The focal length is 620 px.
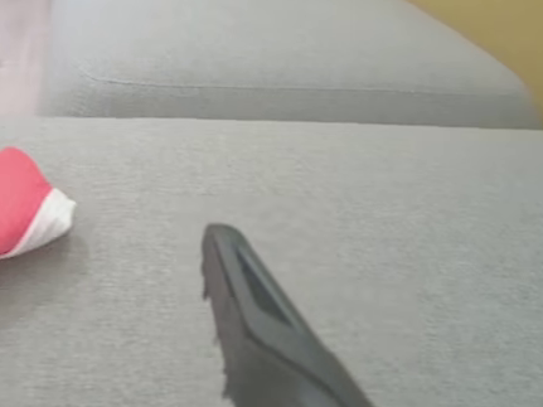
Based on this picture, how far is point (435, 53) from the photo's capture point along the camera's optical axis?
2.648 feet

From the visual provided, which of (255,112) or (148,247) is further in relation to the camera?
(255,112)

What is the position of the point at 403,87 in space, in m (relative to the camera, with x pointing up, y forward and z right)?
(0.126, 0.740, 0.137)

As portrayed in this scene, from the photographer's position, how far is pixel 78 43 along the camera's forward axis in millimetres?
712

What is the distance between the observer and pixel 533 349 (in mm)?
312

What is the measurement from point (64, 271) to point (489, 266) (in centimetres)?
21.6

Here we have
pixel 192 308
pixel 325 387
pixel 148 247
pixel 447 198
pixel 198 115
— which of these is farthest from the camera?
pixel 198 115

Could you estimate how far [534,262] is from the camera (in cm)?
37.0

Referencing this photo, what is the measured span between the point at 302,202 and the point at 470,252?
0.292 ft

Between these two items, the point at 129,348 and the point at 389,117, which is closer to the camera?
the point at 129,348

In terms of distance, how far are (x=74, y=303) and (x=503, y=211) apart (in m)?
0.263

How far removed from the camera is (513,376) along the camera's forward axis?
0.970ft

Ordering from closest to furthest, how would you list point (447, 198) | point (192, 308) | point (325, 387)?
point (325, 387)
point (192, 308)
point (447, 198)

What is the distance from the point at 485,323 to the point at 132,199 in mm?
185

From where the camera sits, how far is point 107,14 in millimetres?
776

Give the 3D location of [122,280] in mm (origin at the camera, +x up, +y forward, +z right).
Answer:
(-38, 293, -70)

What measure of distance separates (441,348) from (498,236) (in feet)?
0.356

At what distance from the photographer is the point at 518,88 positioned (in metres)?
0.823

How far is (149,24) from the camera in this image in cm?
73.5

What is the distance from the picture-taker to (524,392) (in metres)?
0.289

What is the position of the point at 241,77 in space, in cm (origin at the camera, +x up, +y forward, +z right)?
(13.6, 68.4, -3.3)

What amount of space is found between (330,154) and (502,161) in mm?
116

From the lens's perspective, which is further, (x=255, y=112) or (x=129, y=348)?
(x=255, y=112)
